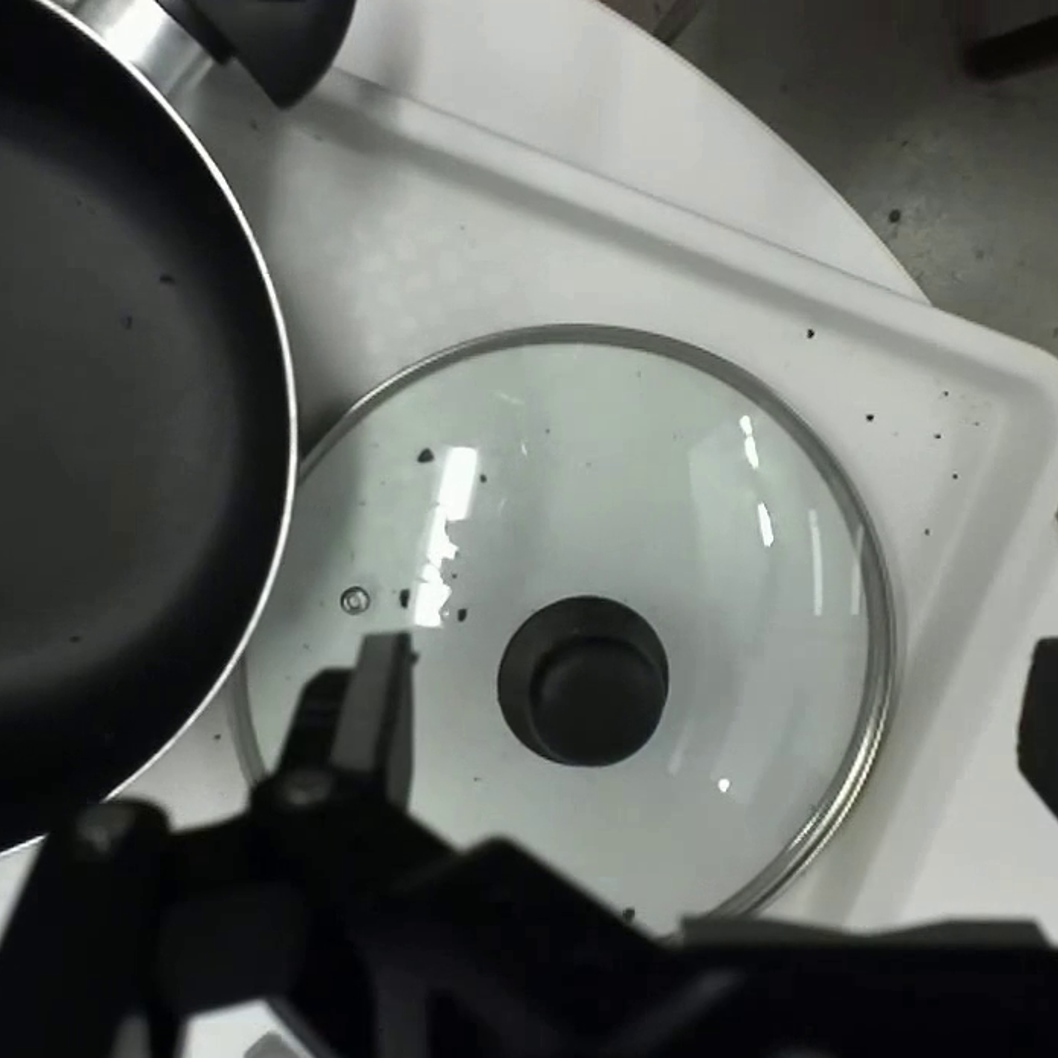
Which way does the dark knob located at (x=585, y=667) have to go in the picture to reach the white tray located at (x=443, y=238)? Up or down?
up
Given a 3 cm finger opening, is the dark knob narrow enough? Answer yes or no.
no
